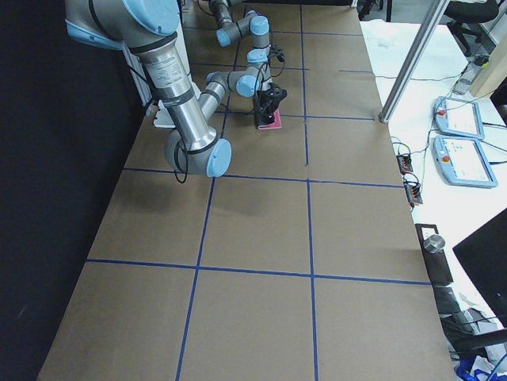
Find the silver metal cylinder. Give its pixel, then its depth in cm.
(434, 243), 108.3 cm
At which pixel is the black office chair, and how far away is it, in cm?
(471, 13), 297.0 cm
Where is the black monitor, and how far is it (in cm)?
(483, 254), 88.1 cm
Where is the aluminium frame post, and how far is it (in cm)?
(434, 13), 101.8 cm
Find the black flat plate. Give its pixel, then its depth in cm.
(437, 265), 106.4 cm
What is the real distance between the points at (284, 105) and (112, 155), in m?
0.88
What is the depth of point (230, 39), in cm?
132.3
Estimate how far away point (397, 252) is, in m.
1.06
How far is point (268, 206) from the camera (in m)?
1.16
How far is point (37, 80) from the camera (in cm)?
83.5
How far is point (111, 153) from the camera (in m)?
1.35
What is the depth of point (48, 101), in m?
0.89
